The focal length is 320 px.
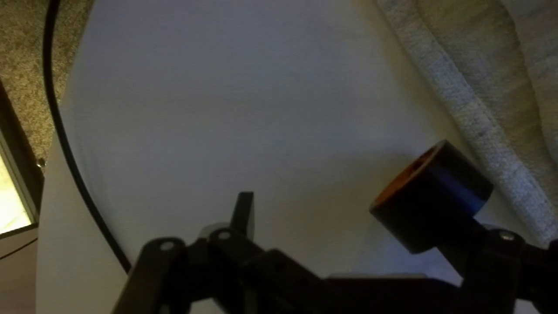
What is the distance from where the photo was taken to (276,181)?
207 mm

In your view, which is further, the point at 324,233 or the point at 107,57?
the point at 107,57

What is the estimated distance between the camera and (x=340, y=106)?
18.1 cm

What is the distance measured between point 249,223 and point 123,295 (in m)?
0.05

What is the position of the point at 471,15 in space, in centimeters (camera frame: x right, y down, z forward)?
(8.7, -6.6, 14.7)

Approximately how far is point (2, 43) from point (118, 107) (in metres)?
1.83

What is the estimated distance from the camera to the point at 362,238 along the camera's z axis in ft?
0.62

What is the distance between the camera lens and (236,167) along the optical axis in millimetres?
217

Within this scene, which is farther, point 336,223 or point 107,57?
point 107,57

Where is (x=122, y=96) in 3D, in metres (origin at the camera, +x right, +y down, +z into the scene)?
(-0.123, -0.049, 0.250)

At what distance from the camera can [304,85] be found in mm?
188

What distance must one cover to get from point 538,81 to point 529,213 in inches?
2.41

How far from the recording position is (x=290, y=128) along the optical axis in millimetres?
196

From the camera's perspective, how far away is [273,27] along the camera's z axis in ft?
0.62

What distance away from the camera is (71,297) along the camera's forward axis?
32.9 cm

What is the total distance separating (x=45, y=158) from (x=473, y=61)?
185.8 centimetres

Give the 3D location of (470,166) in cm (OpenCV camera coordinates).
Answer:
(7.9, 0.3, 13.3)

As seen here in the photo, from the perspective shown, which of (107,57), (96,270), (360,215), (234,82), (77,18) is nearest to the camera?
(360,215)

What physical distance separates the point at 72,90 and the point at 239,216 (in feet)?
0.76

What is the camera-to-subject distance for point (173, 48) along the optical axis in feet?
0.73

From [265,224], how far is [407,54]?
0.440 feet

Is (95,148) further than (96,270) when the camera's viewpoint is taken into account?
No

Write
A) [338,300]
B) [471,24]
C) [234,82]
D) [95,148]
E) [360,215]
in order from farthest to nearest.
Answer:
[95,148] > [234,82] > [360,215] > [471,24] > [338,300]
